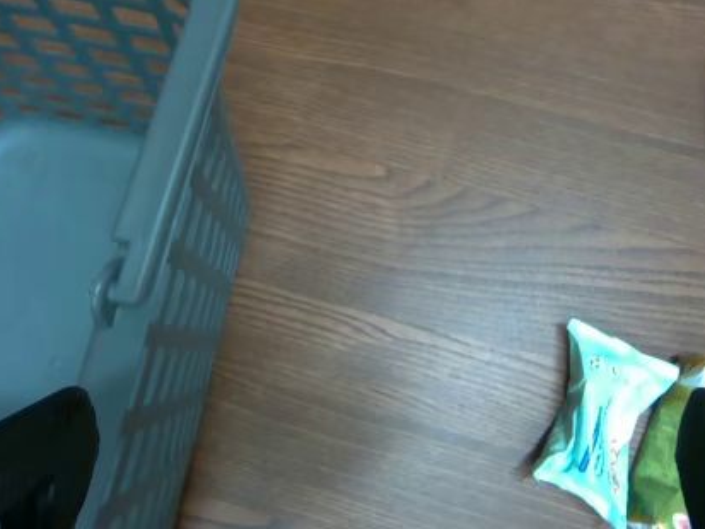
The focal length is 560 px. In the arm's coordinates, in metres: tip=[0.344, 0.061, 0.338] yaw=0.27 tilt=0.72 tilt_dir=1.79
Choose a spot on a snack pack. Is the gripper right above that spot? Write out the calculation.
Snack pack: at (620, 377)
Spot straight below the gripper: (357, 385)
Offset right in the image ≈ 0.194 m
Offset up in the image ≈ 0.006 m
Image right, in the arm's axes = (cos(yaw), sin(yaw)) = (cos(0.27), sin(0.27)) = (0.964, 0.267)
Image up, in the arm's axes = (-sin(yaw), cos(yaw)) = (-0.267, 0.964)
Move = offset right × image right + offset up × image up = 0.194 × (0.964, 0.267) + 0.006 × (-0.267, 0.964) = (0.185, 0.058) m
Target = tip + move = (0.344, 0.061) + (0.185, 0.058) = (0.529, 0.119) m
Length of the move = √(0.185² + 0.058²) = 0.194 m
Lined up (within 0.02 m)? 0.194 ≥ 0.02, so no
